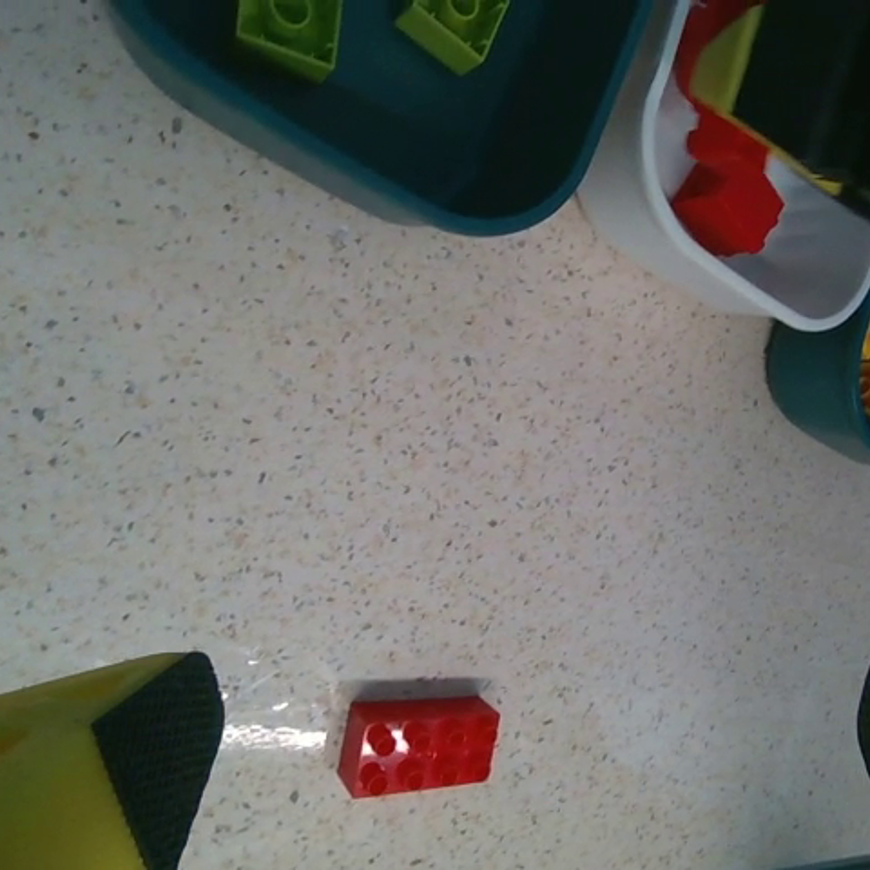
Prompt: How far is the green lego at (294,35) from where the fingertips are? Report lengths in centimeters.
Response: Approx. 22.9 centimeters.

